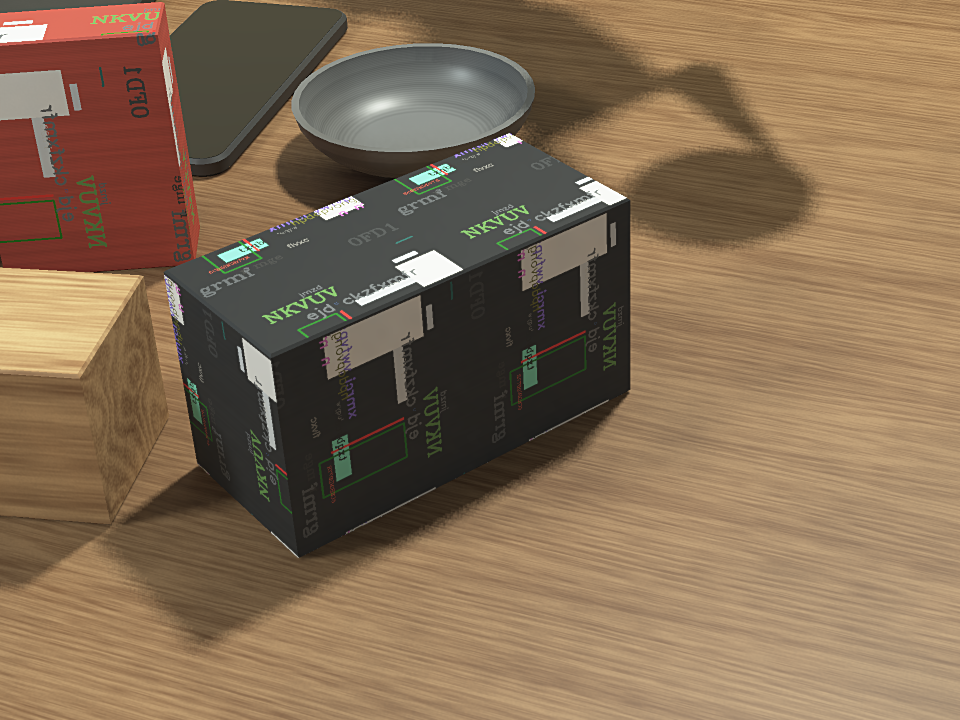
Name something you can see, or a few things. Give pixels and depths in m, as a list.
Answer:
- box (403,336): 0.508 m
- bowl (411,105): 0.751 m

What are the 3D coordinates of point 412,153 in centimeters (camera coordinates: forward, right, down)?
(67.6, -2.6, -7.8)

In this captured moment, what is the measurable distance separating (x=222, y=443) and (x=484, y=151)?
0.414ft

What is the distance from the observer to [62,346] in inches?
20.48

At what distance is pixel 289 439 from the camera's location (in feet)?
1.634

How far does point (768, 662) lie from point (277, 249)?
18.5 cm

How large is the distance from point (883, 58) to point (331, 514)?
0.382m

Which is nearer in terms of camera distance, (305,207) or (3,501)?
(3,501)

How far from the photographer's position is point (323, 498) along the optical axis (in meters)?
0.516

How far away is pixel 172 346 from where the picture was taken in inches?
24.34

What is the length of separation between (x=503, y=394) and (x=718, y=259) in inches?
5.45

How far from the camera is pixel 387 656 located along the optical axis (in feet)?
1.596

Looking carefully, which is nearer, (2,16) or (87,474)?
(87,474)

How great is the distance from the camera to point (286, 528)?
0.519 metres

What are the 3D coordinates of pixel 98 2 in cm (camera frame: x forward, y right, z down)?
(84.3, -18.0, -16.9)

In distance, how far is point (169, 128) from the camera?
63.0 centimetres

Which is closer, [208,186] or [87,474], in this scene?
[87,474]

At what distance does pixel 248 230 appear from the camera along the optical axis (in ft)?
2.238
